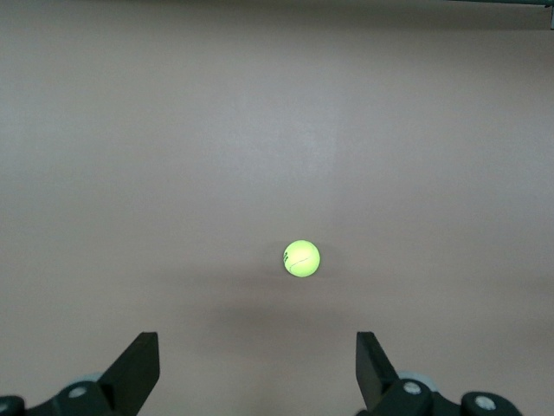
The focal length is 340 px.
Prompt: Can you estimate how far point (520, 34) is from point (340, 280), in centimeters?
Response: I get 53.8cm.

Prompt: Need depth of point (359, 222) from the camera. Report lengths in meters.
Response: Roughly 0.610m from the viewpoint.

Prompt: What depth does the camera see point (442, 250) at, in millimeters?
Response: I'd say 616mm.

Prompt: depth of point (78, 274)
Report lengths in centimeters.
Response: About 62.7cm.

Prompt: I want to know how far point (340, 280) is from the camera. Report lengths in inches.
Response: 24.5in or so.

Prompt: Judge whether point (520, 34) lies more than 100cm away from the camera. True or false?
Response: False.

